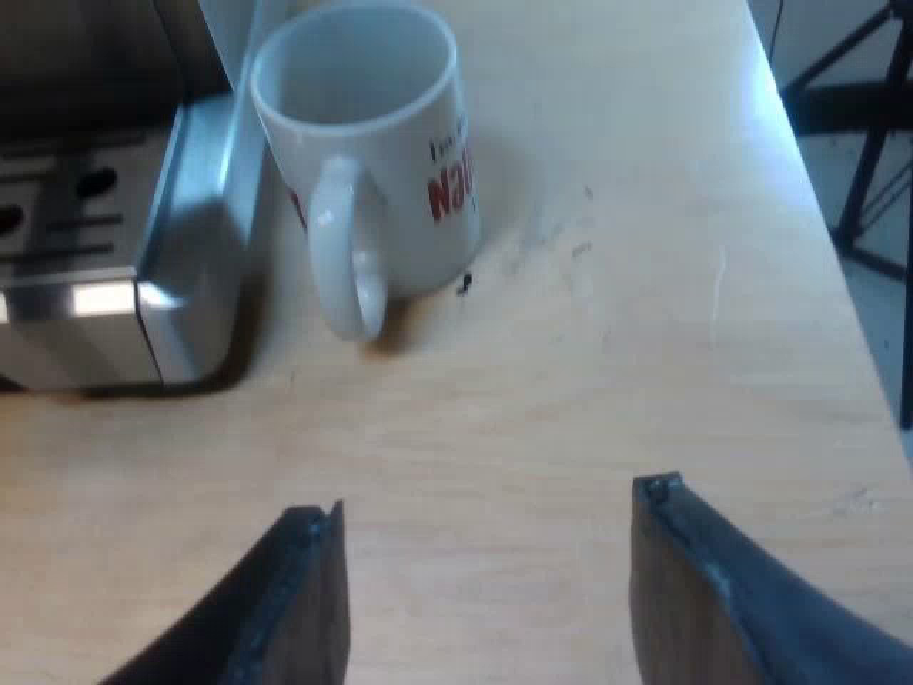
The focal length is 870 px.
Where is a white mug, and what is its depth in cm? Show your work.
Pixel: (374, 136)
Edge pixels: (290, 192), (466, 133)
Apparent size = √((466 - 290)² + (192 - 133)²) = 186 px
Actual size ≈ 7.5 cm
Depth = focal length × actual size / apparent size = 870 × 7.5 / 186 = 35.1 cm
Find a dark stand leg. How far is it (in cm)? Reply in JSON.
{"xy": [878, 129], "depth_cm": 116.5}
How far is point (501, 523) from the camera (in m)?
0.327
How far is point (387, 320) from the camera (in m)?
0.389
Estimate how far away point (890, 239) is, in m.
1.341
